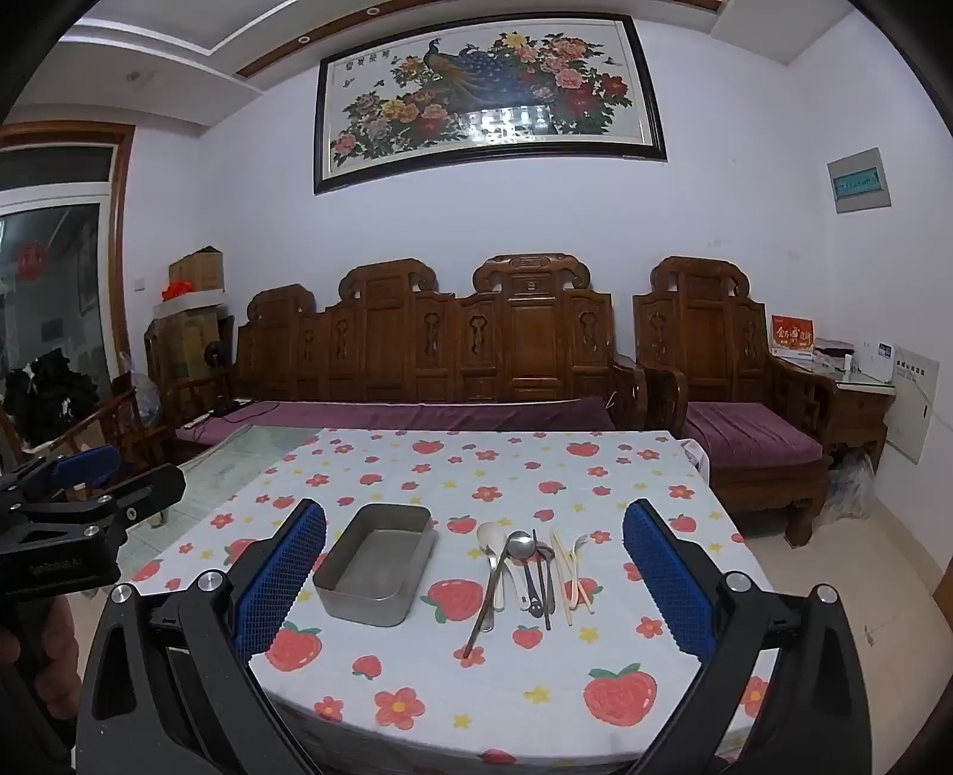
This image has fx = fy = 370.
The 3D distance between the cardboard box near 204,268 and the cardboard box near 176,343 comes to 20.8 in.
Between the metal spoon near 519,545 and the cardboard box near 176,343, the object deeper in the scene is the cardboard box.
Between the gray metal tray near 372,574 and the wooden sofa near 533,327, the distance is 51.1 in.
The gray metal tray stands 2.1 in high.
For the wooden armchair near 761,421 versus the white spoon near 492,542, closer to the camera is the white spoon.
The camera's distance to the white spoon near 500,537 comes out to 20.6 in.
